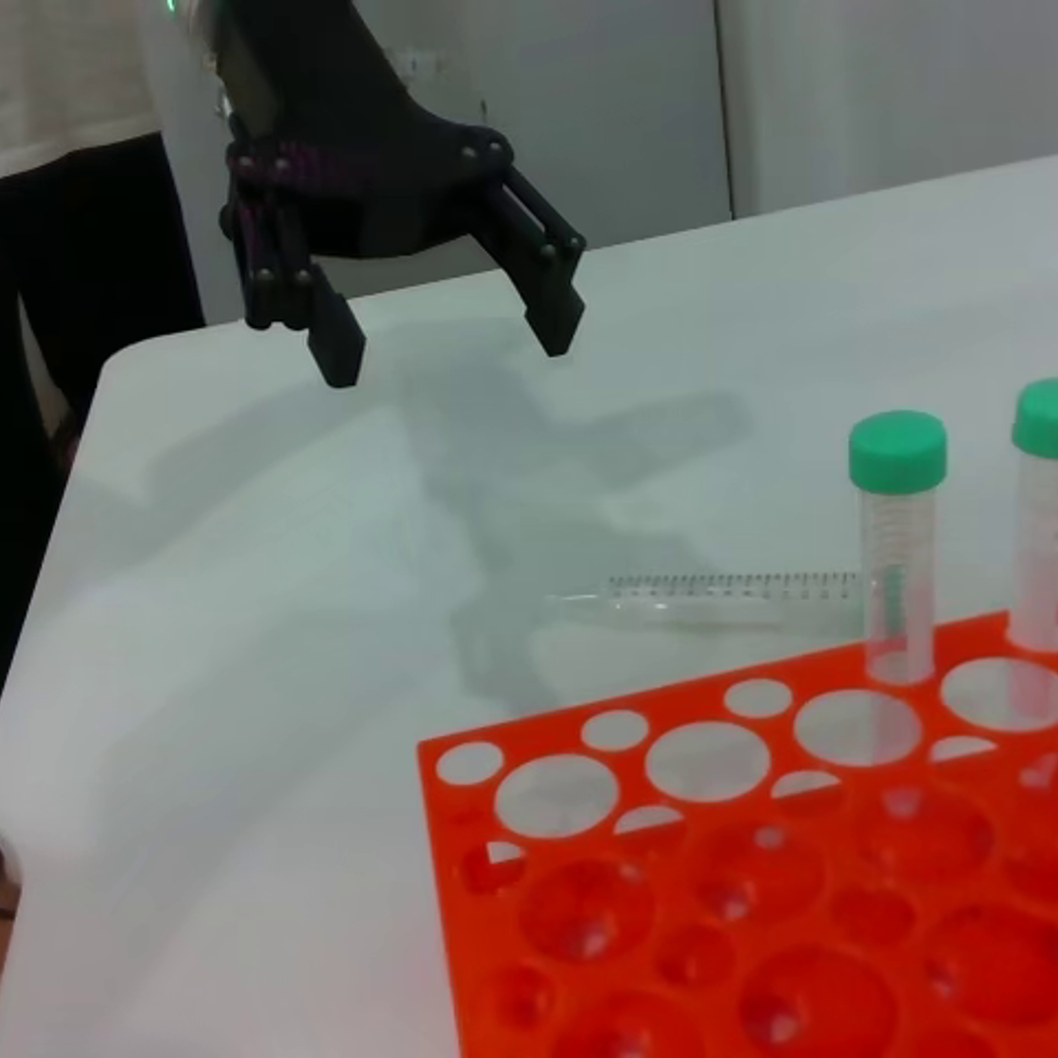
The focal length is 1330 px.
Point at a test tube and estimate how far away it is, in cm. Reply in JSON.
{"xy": [895, 446], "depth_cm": 29.3}
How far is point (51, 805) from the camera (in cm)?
42.9
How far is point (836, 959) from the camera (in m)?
0.27
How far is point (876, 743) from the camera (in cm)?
31.7
